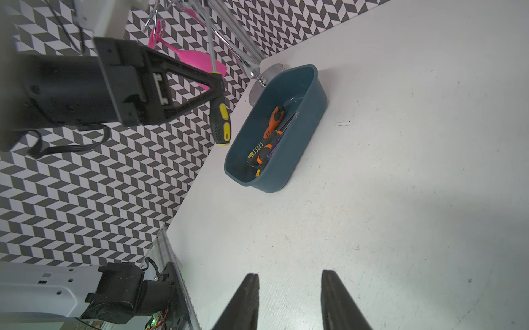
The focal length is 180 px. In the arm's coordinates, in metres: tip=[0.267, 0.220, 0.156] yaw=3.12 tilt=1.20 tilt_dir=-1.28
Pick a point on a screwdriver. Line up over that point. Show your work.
Screwdriver: pixel (267, 142)
Going straight down, the gripper lands at: (370, 297)
Offset right in the picture ≈ -0.128 m
Offset up in the picture ≈ 0.260 m
Picture right, in the arm's axes = (cos(yaw), sin(yaw)) = (cos(3.12), sin(3.12)) = (-1.000, 0.022)
Picture up, in the arm's axes = (-sin(yaw), cos(yaw)) = (-0.022, -1.000)
Move = offset right · picture right + offset up · picture up = -0.128 · (-1.000, 0.022) + 0.260 · (-0.022, -1.000) = (0.122, -0.263) m
New position = tip + move = (0.267, 0.220) + (0.122, -0.263) = (0.389, -0.043) m
Length of the move = √(0.122² + (-0.263)²) = 0.290 m
Lined up before the move (within 0.02 m)? 0.290 ≥ 0.02, so no
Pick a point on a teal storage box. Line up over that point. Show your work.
Teal storage box: pixel (294, 90)
Going straight down, the gripper lands at: (370, 297)
Offset right in the picture ≈ -0.052 m
Offset up in the picture ≈ 0.368 m
Picture right, in the arm's axes = (cos(yaw), sin(yaw)) = (cos(3.12), sin(3.12)) = (-1.000, 0.022)
Picture up, in the arm's axes = (-sin(yaw), cos(yaw)) = (-0.022, -1.000)
Move = offset right · picture right + offset up · picture up = -0.052 · (-1.000, 0.022) + 0.368 · (-0.022, -1.000) = (0.044, -0.369) m
New position = tip + move = (0.267, 0.220) + (0.044, -0.369) = (0.311, -0.149) m
Length of the move = √(0.044² + (-0.369)²) = 0.372 m
Lined up before the move (within 0.02 m)? 0.372 ≥ 0.02, so no
